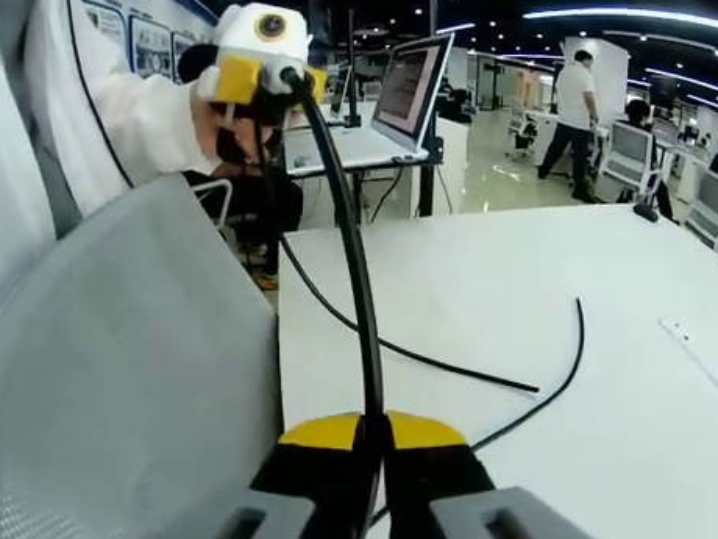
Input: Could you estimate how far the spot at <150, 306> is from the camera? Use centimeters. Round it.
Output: 25 centimeters
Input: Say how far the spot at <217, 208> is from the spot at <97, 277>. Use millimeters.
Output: 1576 millimeters
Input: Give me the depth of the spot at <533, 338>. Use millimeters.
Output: 378 millimeters
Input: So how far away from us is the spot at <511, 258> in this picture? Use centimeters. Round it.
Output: 55 centimeters
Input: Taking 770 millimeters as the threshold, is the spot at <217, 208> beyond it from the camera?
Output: yes
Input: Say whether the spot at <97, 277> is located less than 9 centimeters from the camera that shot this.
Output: no
